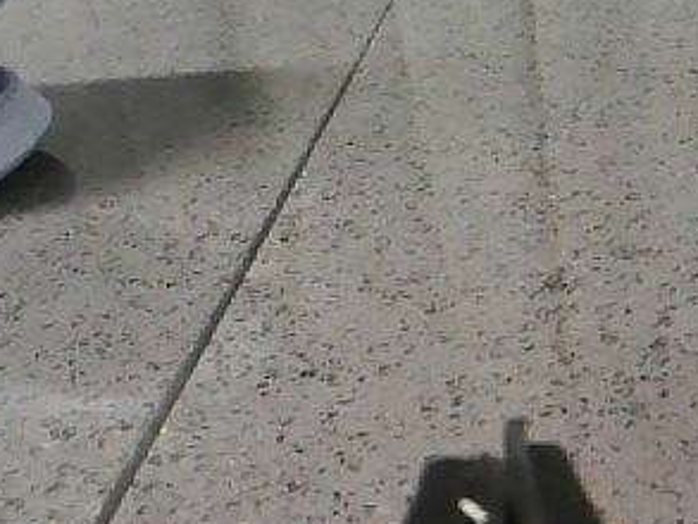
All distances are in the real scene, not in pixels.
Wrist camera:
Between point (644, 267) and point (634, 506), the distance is 0.083 meters.
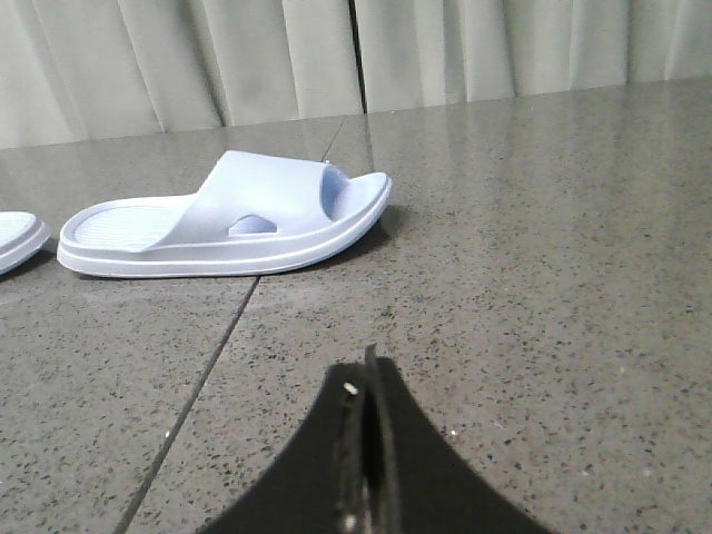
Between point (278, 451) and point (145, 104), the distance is 0.656 meters.
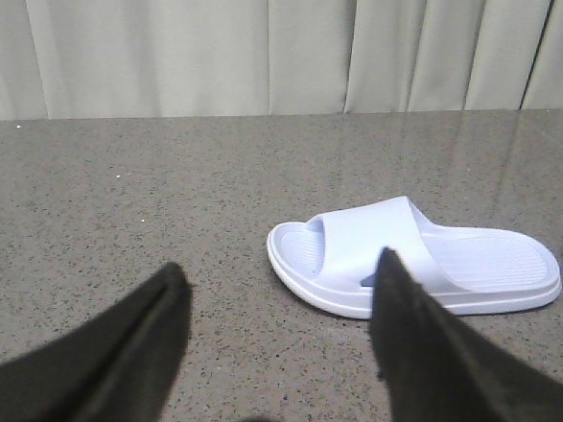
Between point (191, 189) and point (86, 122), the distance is 0.258 meters.
